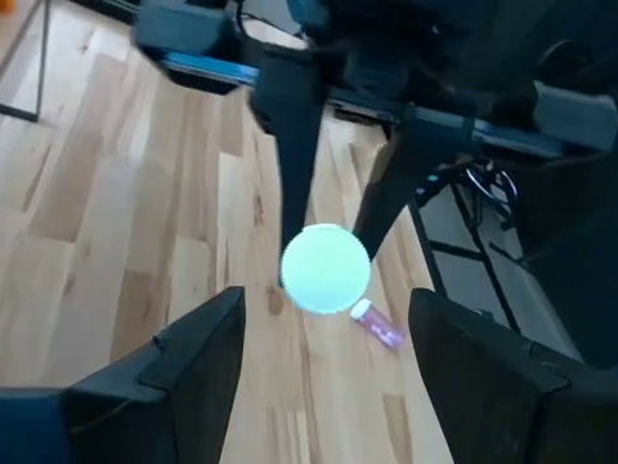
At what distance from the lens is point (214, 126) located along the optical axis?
0.551m

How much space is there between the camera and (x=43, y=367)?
29.8 cm

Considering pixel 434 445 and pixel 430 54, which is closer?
pixel 430 54

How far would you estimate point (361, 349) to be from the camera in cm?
45.7

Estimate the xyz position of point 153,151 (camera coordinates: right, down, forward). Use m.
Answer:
(-0.178, -0.092, 0.474)

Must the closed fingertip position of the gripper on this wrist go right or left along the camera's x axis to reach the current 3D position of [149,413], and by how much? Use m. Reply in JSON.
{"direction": "left", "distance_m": 0.026}

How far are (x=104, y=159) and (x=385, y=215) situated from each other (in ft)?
1.168

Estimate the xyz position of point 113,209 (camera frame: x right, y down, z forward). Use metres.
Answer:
(-0.192, -0.022, 0.404)

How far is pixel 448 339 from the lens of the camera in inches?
3.38

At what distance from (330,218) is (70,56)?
378 millimetres

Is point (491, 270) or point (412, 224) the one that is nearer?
point (412, 224)

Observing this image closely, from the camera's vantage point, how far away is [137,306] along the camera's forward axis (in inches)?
14.18

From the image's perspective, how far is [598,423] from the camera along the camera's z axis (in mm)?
51

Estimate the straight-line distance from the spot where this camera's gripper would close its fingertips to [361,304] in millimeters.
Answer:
389

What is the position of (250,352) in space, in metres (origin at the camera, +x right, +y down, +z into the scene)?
(-0.055, 0.113, 0.390)

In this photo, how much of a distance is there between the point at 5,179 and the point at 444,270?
1.955 metres

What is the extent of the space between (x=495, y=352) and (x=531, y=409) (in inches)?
0.43

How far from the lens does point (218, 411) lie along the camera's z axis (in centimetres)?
8.0

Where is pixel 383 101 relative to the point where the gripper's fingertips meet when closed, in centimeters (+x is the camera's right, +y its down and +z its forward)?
(2.3, -7.4, 6.2)

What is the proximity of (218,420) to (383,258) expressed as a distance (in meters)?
0.498

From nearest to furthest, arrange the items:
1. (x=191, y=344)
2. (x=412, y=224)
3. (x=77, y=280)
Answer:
(x=191, y=344), (x=77, y=280), (x=412, y=224)

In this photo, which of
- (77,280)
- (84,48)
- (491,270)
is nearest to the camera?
(77,280)

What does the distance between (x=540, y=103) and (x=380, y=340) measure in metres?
0.356

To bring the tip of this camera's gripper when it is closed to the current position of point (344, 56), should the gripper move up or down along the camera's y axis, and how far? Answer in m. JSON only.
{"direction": "up", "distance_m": 0.088}

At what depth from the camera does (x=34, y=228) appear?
354 millimetres

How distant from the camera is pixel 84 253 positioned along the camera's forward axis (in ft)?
1.194

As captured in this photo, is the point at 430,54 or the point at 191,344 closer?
the point at 191,344
